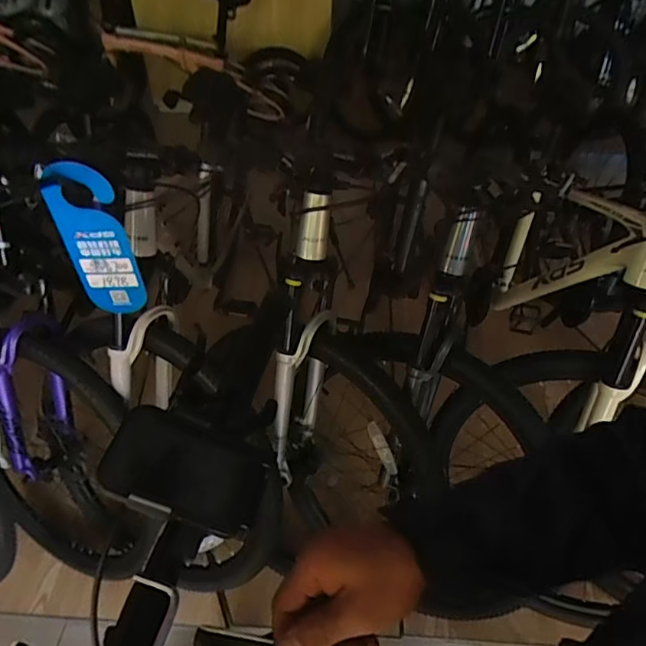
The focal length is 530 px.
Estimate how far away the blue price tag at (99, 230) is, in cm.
77.8
